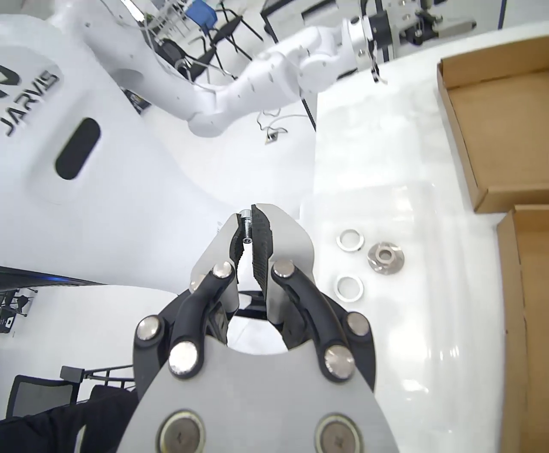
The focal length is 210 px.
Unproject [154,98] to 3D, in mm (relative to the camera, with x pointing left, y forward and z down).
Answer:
(219, 410, -246)

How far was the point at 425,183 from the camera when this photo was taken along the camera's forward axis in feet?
1.18

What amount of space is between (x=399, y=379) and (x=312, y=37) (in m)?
0.56

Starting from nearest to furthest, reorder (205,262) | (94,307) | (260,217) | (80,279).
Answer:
(205,262)
(260,217)
(80,279)
(94,307)

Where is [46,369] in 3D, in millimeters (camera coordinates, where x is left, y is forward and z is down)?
(2250, 1964, 1560)

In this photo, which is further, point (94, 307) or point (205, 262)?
point (94, 307)

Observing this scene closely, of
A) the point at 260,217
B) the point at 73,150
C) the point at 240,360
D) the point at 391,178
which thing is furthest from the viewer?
the point at 391,178

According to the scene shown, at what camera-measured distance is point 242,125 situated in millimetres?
2095

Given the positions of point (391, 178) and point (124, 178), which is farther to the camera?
point (391, 178)

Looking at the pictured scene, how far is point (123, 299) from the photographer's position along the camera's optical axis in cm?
174.6

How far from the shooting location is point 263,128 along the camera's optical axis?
6.060 feet

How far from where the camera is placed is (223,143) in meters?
2.17

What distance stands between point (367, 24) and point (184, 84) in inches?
14.11

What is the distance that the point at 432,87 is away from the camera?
42.5 cm

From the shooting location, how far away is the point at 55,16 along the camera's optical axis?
0.23 meters

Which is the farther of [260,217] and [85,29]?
[85,29]

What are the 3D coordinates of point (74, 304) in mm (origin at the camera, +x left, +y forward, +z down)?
(2047, 2182, 917)

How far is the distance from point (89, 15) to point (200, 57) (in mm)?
2126

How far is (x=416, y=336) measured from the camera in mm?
287

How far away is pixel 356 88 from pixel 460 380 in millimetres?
646

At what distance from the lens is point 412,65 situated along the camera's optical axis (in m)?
0.47

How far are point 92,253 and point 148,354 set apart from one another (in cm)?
23.1

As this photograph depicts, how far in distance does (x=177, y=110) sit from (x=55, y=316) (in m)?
3.21
